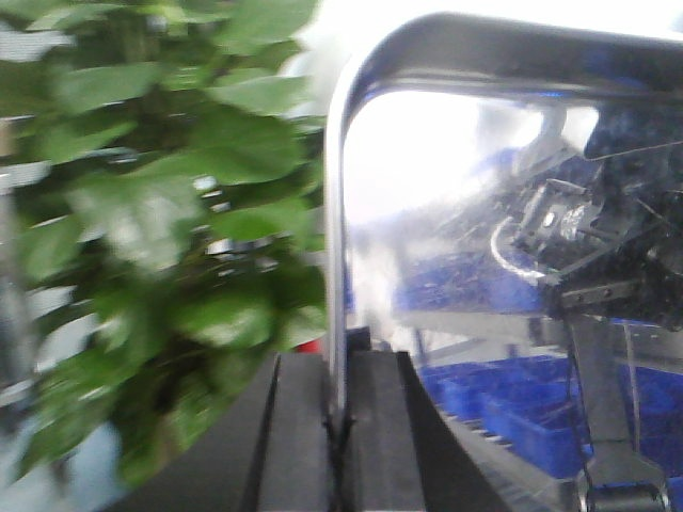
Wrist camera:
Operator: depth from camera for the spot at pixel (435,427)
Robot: 9.0 cm
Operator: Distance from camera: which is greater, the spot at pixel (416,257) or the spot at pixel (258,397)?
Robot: The spot at pixel (416,257)
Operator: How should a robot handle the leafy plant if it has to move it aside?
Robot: Gently, without tearing the leaves.
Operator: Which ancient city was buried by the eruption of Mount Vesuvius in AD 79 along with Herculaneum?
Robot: Pompeii
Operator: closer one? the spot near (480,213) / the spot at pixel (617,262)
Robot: The spot near (480,213)
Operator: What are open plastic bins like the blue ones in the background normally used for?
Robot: They are normally used for storing and sorting small items or parts.
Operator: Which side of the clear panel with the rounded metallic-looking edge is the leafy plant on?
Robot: The leafy plant is to the left of the clear panel.
